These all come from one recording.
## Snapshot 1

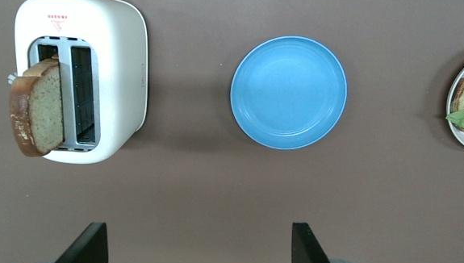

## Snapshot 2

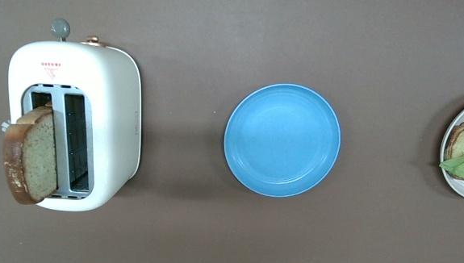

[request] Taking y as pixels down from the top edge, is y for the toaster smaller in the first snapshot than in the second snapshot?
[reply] yes
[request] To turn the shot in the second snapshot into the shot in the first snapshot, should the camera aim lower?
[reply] yes
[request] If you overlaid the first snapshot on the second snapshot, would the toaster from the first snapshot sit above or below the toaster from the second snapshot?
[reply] above
